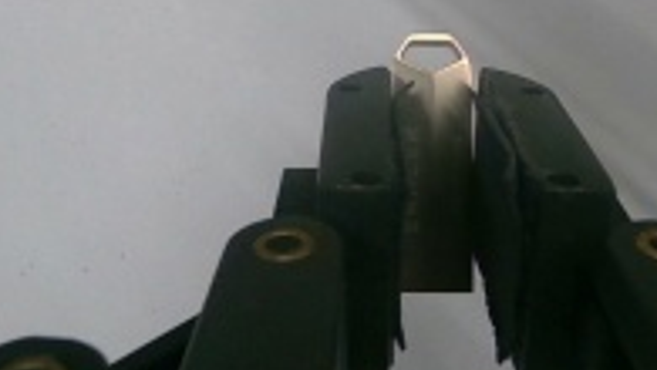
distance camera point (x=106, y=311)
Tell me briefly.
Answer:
15 centimetres from the camera.
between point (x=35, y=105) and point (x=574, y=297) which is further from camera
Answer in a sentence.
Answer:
It would be point (x=35, y=105).
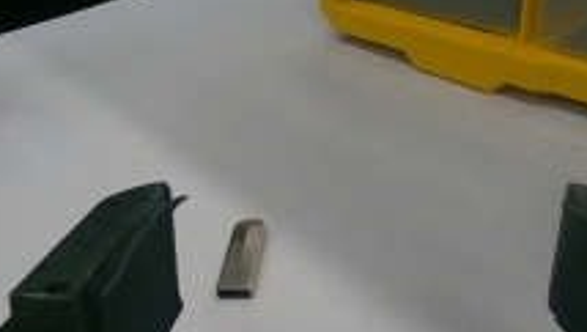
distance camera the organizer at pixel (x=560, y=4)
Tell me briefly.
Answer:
26 centimetres from the camera.
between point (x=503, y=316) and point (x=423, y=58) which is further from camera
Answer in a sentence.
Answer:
It would be point (x=423, y=58).
